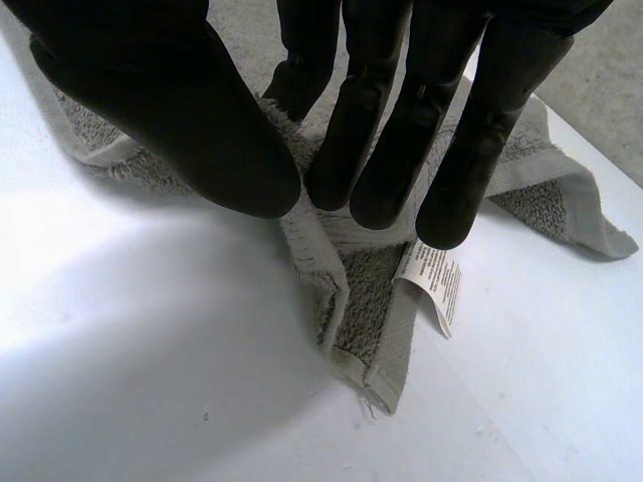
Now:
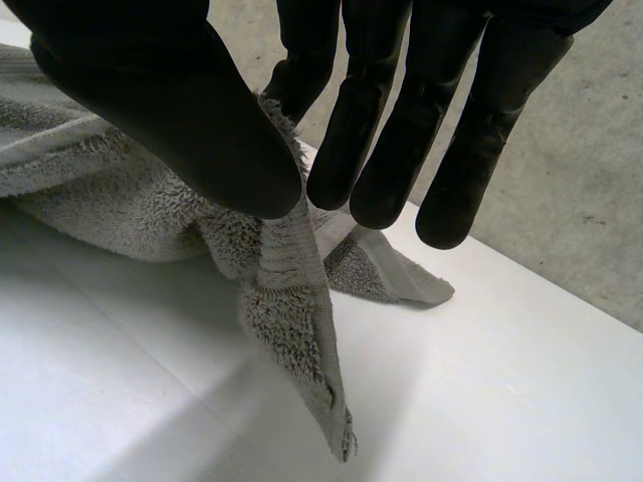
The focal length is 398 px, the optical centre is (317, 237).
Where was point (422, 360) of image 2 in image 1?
[592, 312]
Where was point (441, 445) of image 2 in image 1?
[605, 403]
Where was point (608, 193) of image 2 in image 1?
out of view
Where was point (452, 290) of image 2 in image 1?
[636, 248]
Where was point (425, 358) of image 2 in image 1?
[595, 312]
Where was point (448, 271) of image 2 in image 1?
[626, 230]
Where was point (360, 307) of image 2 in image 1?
[531, 237]
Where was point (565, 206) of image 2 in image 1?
out of view
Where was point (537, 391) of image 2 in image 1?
out of view
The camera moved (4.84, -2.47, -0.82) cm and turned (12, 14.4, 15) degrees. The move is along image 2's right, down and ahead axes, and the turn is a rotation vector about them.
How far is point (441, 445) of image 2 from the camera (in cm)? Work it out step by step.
Match in image 1: (605, 403)
Lens distortion: small
Corrected for the turn = (605, 403) rotated by (-12, -14.4, -15) degrees = (531, 409)
Shift in x = 531 - 441 = 90 px
Pixels from centre = 531 - 317 = 214 px
Depth = (focal length * move right - pixels from centre * move ahead) / shift = (398 * 4.84 - 214 * (-0.82)) / 90 = (1926.32 - (-175.48)) / 90 = 2101.8 / 90 = 23.4 cm
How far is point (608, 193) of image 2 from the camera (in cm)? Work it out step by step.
Match in image 1: out of view, so can't triangulate
Depth by eye ~ 54.2 cm
